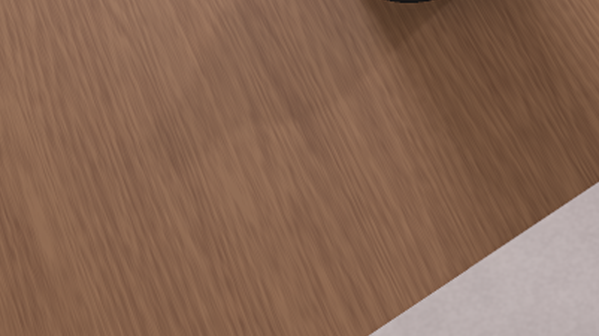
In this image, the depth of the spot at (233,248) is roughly 77 cm.
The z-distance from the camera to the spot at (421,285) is 74 cm.
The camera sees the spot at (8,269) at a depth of 78 cm.
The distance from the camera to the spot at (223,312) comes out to 75 cm.
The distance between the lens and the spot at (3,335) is 76 cm.
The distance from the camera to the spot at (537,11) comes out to 81 cm.
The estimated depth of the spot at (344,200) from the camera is 77 cm.
